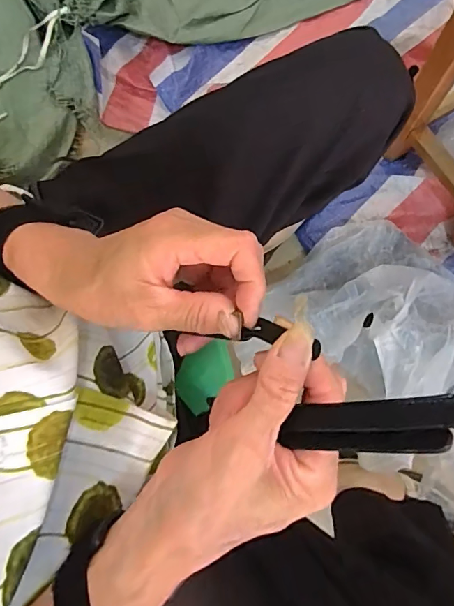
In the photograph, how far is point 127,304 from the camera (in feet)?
0.797

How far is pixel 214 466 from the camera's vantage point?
0.216 meters

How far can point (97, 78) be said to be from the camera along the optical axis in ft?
2.328

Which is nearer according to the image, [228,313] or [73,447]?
[228,313]

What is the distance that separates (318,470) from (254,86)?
268mm

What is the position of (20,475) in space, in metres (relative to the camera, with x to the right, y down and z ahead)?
(-0.102, 0.079, 0.264)

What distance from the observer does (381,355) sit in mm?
580

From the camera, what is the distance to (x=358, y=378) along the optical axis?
676 millimetres

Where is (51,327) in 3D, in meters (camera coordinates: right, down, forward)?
(-0.107, 0.008, 0.296)

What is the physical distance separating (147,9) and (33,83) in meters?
0.253

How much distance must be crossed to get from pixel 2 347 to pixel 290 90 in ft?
0.838

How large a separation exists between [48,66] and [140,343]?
0.655 metres

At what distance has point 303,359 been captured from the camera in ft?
0.729

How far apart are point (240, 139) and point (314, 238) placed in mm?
426

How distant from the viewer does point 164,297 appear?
0.790 ft

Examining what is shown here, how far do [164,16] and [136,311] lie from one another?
742 mm

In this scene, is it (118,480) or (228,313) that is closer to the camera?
(228,313)

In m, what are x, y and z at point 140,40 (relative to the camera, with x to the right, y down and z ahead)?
(-0.172, -0.519, 0.776)

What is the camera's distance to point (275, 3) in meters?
0.734

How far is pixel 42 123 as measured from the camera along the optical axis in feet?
2.410
